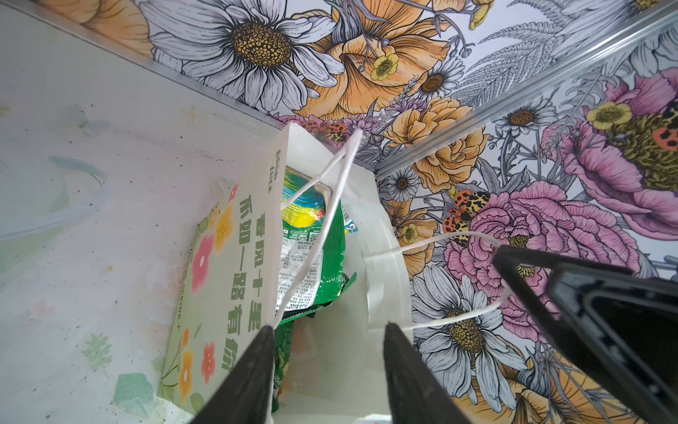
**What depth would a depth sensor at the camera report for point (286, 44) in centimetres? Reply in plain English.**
Relative to the camera, point (286, 44) sits at a depth of 44.1 centimeters.

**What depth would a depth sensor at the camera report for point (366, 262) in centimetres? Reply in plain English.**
Relative to the camera, point (366, 262) sits at a depth of 28.8 centimeters.

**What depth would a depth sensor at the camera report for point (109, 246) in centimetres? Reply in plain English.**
Relative to the camera, point (109, 246) sits at a depth of 29.7 centimeters.

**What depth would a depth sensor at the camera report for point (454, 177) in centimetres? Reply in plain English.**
Relative to the camera, point (454, 177) sits at a depth of 73.0 centimeters.

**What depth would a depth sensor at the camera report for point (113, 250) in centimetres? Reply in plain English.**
Relative to the camera, point (113, 250) sits at a depth of 29.8 centimeters.

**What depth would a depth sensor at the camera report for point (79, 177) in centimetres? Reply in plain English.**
Relative to the camera, point (79, 177) sits at a depth of 29.8 centimeters.

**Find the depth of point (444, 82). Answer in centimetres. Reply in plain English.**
The camera is separated from point (444, 82) by 57.9 centimeters.

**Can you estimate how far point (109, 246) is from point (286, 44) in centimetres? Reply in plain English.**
Point (286, 44) and point (109, 246) are 40.6 centimeters apart.

